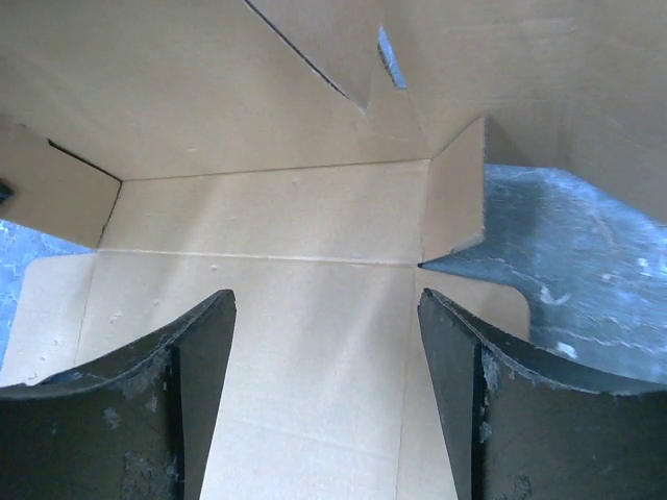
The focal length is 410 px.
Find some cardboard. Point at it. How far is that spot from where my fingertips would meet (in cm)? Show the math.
Where the fingertips would meet: at (325, 300), depth ≈ 14.9 cm
Cardboard: at (64, 198), depth ≈ 28.9 cm
Ahead = object depth − fingertip depth = 28.9 − 14.9 = 14.0 cm
Right of the fingertips ≈ -19.0 cm
Down from the fingertips ≈ -5.6 cm
Straight-line distance = √(ahead² + right² + down²) = √(14.0² + (-19.0)² + (-5.6)²) = 24.3 cm
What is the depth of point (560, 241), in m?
0.195
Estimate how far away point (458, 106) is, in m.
0.181
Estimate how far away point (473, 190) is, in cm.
19.0
